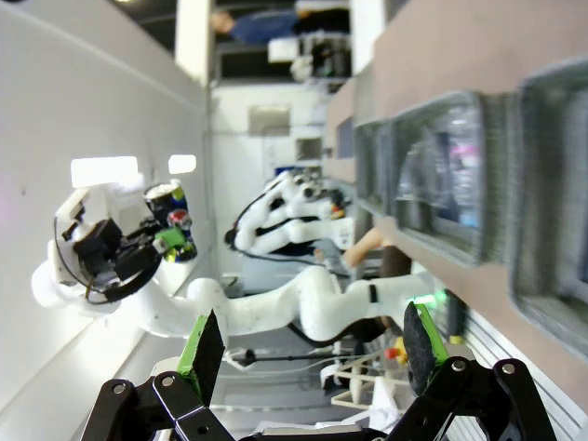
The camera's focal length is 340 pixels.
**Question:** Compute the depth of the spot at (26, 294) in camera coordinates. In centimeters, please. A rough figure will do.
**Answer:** approximately 148 centimeters

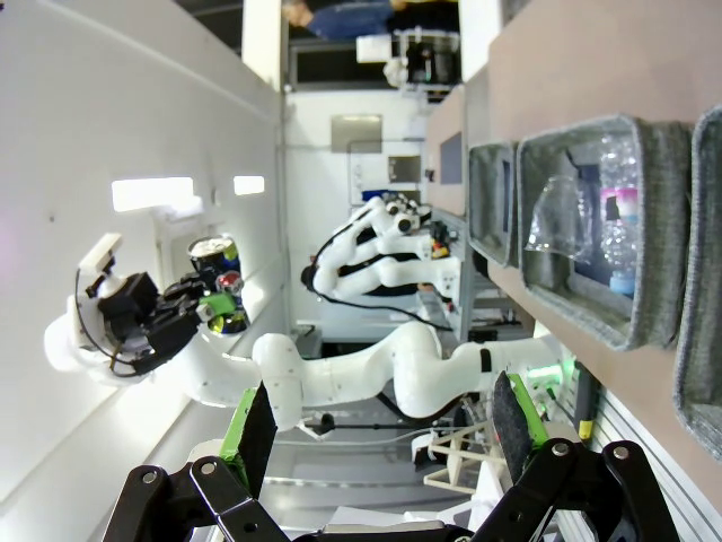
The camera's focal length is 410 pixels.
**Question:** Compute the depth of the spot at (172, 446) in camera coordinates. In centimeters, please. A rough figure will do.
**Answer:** approximately 256 centimeters

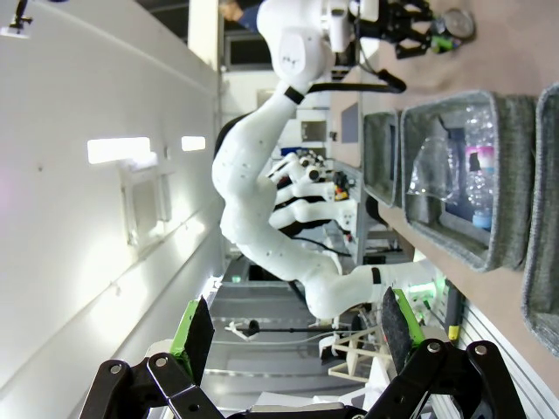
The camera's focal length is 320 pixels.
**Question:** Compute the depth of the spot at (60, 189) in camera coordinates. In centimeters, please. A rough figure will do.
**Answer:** approximately 176 centimeters

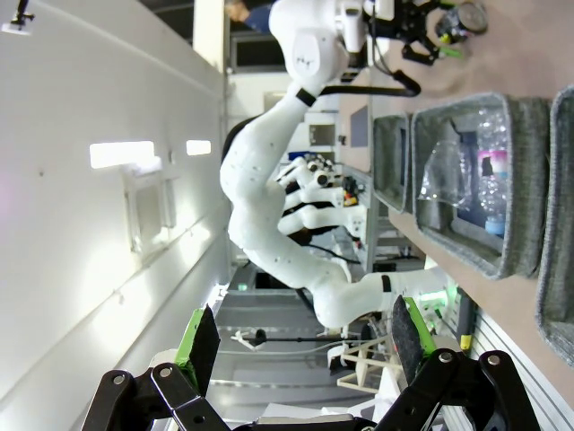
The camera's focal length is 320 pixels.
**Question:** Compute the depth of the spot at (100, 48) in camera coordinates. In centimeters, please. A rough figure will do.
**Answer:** approximately 203 centimeters

